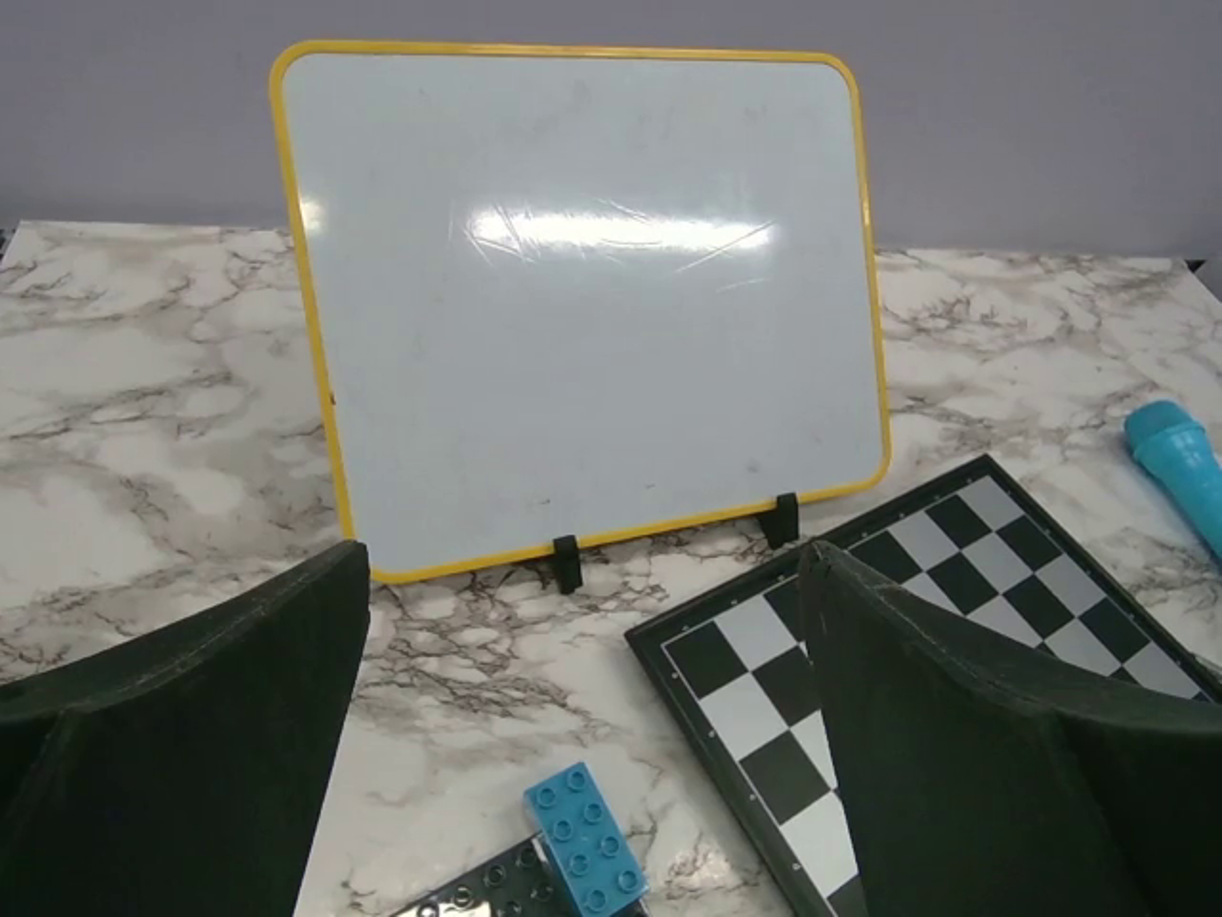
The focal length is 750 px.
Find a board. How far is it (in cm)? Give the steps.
Pixel: (575, 256)
Edges: (308, 320), (870, 230)
Size in the image = sqrt((870 - 308)^2 + (320 - 230)^2) = 569 px
Actual size ≈ 34.6 cm
Distance = focal length * actual size / size in the image = 750 * 34.6 / 569 = 45.6 cm
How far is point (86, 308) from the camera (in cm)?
51.5
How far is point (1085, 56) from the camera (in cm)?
61.1
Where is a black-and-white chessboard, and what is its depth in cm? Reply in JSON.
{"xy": [969, 543], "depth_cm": 48.9}
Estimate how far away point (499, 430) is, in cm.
41.3
